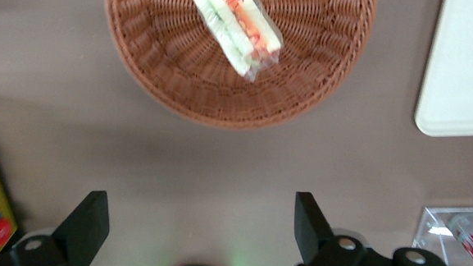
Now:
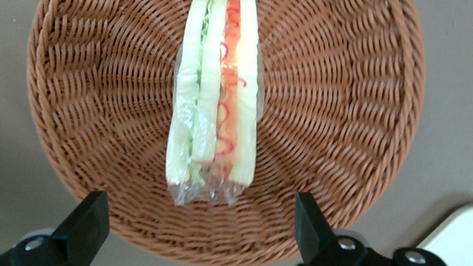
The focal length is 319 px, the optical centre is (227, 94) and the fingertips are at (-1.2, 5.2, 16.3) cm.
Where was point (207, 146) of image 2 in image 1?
[246, 45]
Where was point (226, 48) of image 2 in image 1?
out of view
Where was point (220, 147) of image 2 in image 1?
[253, 41]
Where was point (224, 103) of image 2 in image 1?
[240, 19]
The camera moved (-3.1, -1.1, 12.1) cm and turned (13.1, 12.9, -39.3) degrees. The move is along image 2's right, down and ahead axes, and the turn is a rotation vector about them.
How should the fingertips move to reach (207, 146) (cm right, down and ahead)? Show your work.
In image 1: (246, 45)
Lens distortion: small
With the camera's turn undone = (246, 45) rotated by (-13.1, -12.9, 39.3) degrees = (182, 112)
Disparity in y = 112 − 146 = -34 px
Pixels from centre = 112 − 94 = 18 px
Depth = (focal length × move down − pixels from centre × move ahead) ÷ disparity = (319 × (-1.1) − 18 × 12.1) ÷ (-34) = (-350.9 − 217.8) ÷ (-34) = -568.7 ÷ (-34) = 16.7 cm
Right of the camera = (x − centre x) × depth ÷ focal length = (207 − 227) × 16.7 ÷ 319 = -1.0 cm
Down from the camera = (y − centre y) × depth ÷ focal length = (146 − 94) × 16.7 ÷ 319 = 2.7 cm
From the fingertips = (right, down, depth) − fingertips = (-1.0, 2.7, 16.7) − (-1.2, 5.2, 16.3) = (0.2, -2.5, 0.4) cm
Between the fingers? no
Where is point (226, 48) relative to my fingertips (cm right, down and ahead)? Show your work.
In image 1: out of view, so can't triangulate
Depth ≈ 20.6 cm
Right of the camera = (x − centre x) × depth ÷ focal length = (226 − 227) × 20.6 ÷ 319 = -0.1 cm
Down from the camera = (y − centre y) × depth ÷ focal length = (48 − 94) × 20.6 ÷ 319 = -3.0 cm
From the fingertips = (right, down, depth) − fingertips = (-0.1, -3.0, 20.6) − (-1.2, 5.2, 16.3) = (1.1, -8.2, 4.3) cm
Between the fingers? no
